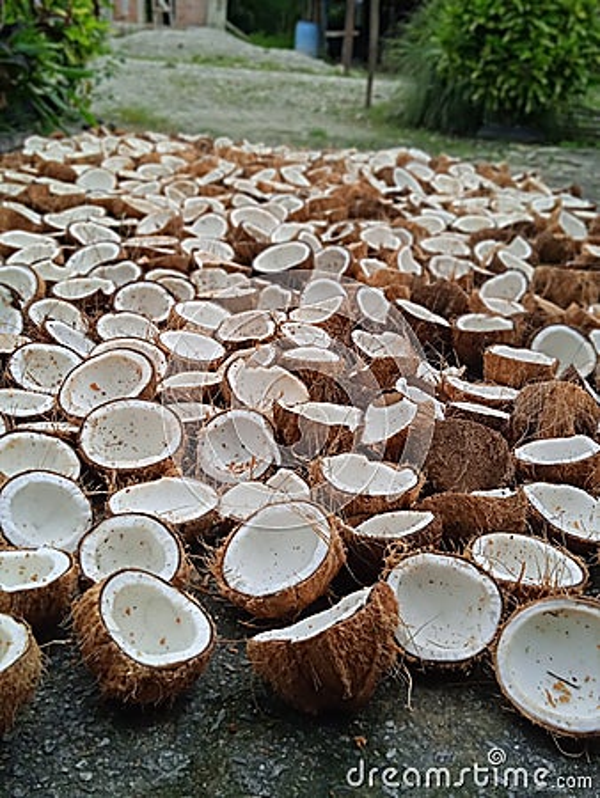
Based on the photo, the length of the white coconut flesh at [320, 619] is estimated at 10.2 cm.
